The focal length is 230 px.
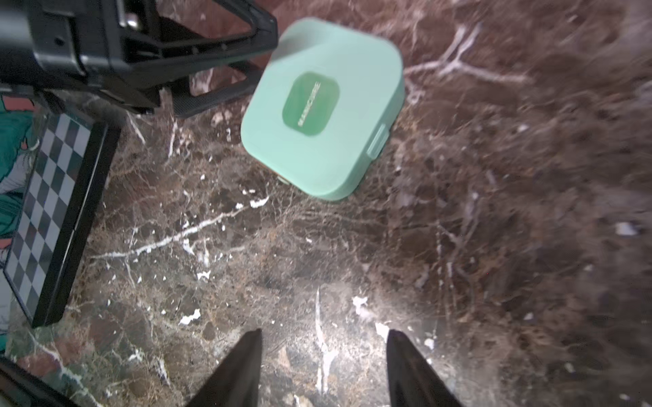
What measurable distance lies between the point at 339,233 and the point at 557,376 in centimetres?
14.3

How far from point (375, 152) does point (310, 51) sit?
8.2 cm

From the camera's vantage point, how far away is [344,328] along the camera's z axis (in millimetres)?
171

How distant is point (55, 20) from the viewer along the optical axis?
0.104 m

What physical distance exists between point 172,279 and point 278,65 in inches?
9.04

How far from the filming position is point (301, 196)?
0.194 m

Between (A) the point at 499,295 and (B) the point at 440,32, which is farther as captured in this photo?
(B) the point at 440,32

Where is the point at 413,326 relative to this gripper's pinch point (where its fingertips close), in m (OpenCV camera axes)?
(0.060, 0.023, 0.058)

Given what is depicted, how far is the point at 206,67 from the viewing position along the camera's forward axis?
0.458 feet

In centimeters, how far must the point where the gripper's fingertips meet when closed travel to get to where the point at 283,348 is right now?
11.6

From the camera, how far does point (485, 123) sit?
14.5 cm

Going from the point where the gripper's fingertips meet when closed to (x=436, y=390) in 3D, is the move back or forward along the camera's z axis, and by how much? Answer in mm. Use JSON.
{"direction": "back", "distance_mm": 33}

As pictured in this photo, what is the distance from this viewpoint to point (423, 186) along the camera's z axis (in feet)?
0.514

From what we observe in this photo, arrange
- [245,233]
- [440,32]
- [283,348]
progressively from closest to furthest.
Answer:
[440,32]
[283,348]
[245,233]

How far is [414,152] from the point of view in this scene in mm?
161

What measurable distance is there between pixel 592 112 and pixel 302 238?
19.2 centimetres

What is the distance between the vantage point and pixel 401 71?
0.136 metres

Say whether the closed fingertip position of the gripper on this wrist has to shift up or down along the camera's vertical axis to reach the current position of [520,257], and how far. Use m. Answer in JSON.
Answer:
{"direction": "up", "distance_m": 0.024}

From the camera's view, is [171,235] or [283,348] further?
[171,235]

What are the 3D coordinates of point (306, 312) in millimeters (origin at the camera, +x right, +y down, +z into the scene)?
(-13, 78, 185)

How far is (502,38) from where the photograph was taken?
0.144 meters

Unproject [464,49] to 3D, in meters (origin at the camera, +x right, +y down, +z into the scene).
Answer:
(0.095, -0.099, 0.153)

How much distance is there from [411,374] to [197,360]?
0.237m

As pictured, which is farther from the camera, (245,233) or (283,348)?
(245,233)

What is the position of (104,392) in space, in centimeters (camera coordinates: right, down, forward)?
(-27.3, 21.3, 28.4)

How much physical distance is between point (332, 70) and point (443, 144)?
8.8cm

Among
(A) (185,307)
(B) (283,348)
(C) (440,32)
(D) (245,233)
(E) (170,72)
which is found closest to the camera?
(E) (170,72)
